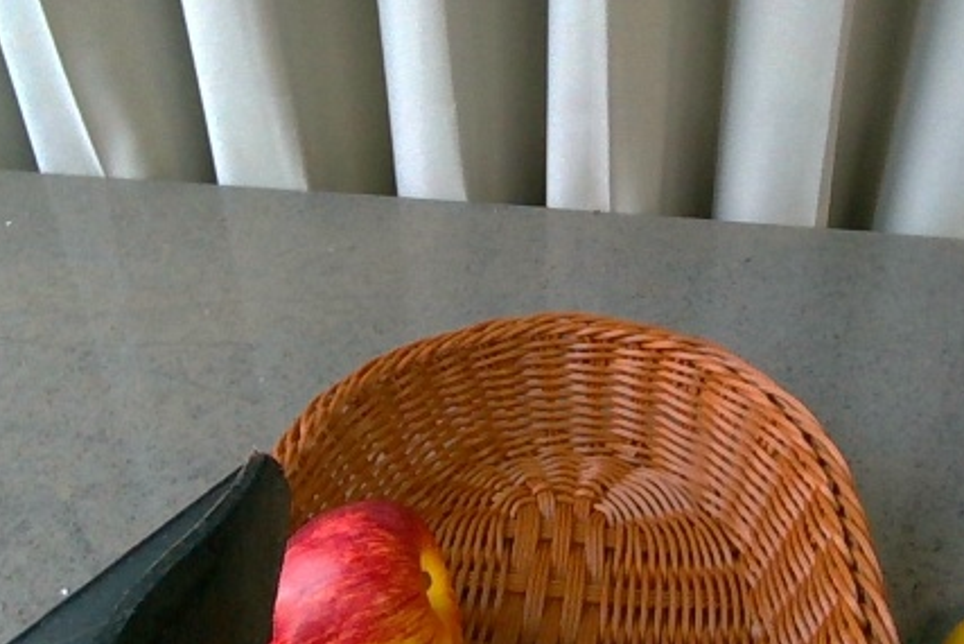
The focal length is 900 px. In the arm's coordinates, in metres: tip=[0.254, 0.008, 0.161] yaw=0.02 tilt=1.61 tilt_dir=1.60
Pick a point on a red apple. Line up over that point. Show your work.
Red apple: at (360, 604)
Going straight down, the gripper lands: below the image
Offset right in the image ≈ -0.067 m
Offset up in the image ≈ 0.122 m
Image right, in the arm's axes = (cos(yaw), sin(yaw)) = (cos(0.02), sin(0.02)) = (1.000, 0.020)
Image up, in the arm's axes = (-sin(yaw), cos(yaw)) = (-0.020, 1.000)
Move = offset right * image right + offset up * image up = -0.067 * (1.000, 0.020) + 0.122 * (-0.020, 1.000) = (-0.069, 0.121) m
New position = tip + move = (0.254, 0.008) + (-0.069, 0.121) = (0.185, 0.129) m
Distance to move = sqrt((-0.069)^2 + 0.121^2) = 0.139 m
Already lined up (within 0.02 m)? 0.139 >= 0.02, so no
